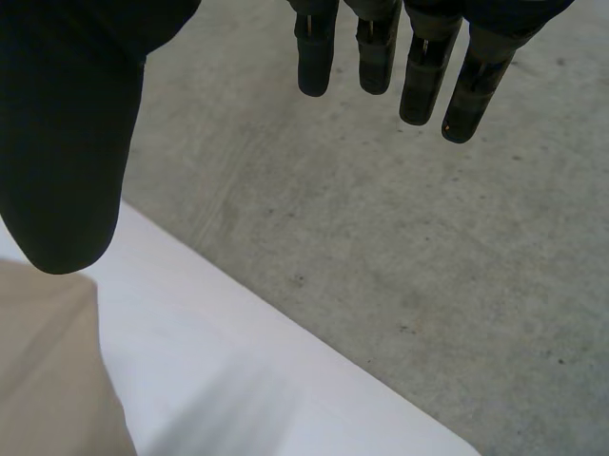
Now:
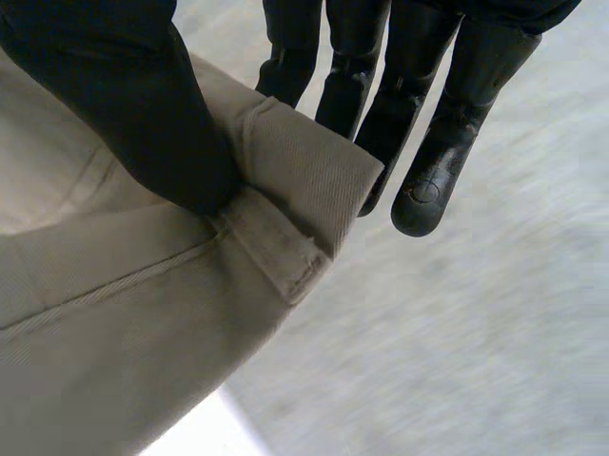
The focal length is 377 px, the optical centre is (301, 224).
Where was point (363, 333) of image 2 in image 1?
[345, 201]
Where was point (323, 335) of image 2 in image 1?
[312, 213]
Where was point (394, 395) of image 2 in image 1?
[383, 241]
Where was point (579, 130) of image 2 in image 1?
out of view
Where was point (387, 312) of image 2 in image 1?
[360, 176]
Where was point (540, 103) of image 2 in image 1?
out of view
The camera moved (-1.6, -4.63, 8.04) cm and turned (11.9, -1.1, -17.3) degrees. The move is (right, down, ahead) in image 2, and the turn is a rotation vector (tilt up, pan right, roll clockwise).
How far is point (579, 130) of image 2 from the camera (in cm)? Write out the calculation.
In image 1: out of view, so can't triangulate
Depth by eye ~ 54.4 cm
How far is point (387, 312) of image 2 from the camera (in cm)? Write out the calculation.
In image 1: (360, 176)
Lens distortion: small
Without the rotation = (360, 176) rotated by (-11.9, 1.1, 17.3) degrees = (367, 274)
Disparity in y = 274 - 312 = -38 px
Pixels from centre = 274 - 224 = 50 px
Depth = (focal length * move down - pixels from centre * move ahead) / disparity = (377 * (-4.63) - 50 * 8.04) / (-38) = (-1745.51 - 402) / (-38) = -2147.51 / (-38) = 56.5 cm
